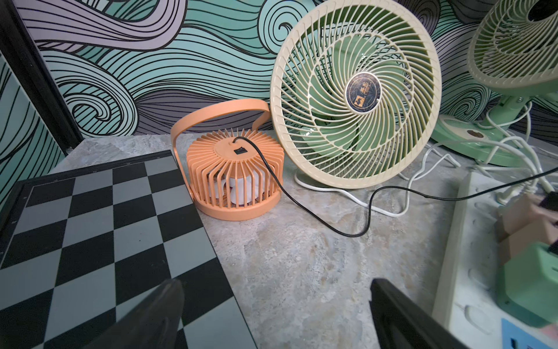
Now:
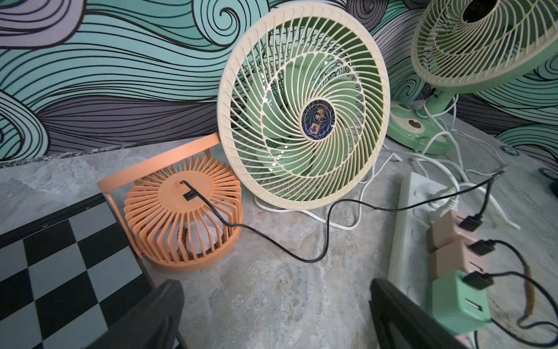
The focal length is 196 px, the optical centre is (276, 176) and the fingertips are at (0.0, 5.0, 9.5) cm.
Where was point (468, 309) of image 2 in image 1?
[555, 277]
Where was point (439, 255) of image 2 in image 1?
[513, 239]
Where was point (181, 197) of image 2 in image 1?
[232, 151]
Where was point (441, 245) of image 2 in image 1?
[515, 229]
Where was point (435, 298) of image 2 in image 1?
[509, 276]
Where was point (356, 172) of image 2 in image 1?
[403, 154]
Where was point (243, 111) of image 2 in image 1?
[293, 83]
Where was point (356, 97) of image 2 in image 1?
[403, 75]
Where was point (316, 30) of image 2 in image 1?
[364, 16]
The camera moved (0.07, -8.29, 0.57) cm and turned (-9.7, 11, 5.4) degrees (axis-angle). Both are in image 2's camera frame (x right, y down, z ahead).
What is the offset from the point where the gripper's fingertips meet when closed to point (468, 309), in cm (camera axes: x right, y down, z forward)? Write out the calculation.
In image 1: (555, 277)
Lens distortion: small
Without the rotation = (555, 277) rotated by (9.7, -11, -5.4) degrees = (460, 205)
Parallax in y = 205 - 309 = -104 px
Pixels from centre = 205 - 176 = 29 px
Depth = (focal length × move down - pixels from centre × move ahead) / parallax = (196 × (-8.29) - 29 × 0.57) / (-104) = (-1624.84 - 16.53) / (-104) = -1641.37 / (-104) = 15.8 cm
Right of the camera ≈ 15.7 cm
Down from the camera ≈ 10.2 cm
From the fingertips = (right, down, depth) - fingertips = (15.7, 10.2, 15.8) - (0.0, 5.0, 9.5) = (15.7, 5.2, 6.3) cm
Between the fingers? no
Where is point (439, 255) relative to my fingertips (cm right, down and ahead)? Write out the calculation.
In image 1: (513, 239)
Lens distortion: small
Without the rotation = (513, 239) rotated by (9.7, -11, -5.4) degrees = (435, 180)
Parallax in y = 180 - 255 = -75 px
Pixels from centre = 180 - 176 = 4 px
Depth = (focal length × move down - pixels from centre × move ahead) / parallax = (196 × (-8.29) - 4 × 0.57) / (-75) = (-1624.84 - 2.28) / (-75) = -1627.12 / (-75) = 21.7 cm
Right of the camera ≈ 18.2 cm
Down from the camera ≈ 8.2 cm
From the fingertips = (right, down, depth) - fingertips = (18.2, 8.2, 21.7) - (0.0, 5.0, 9.5) = (18.2, 3.2, 12.2) cm
Between the fingers? no
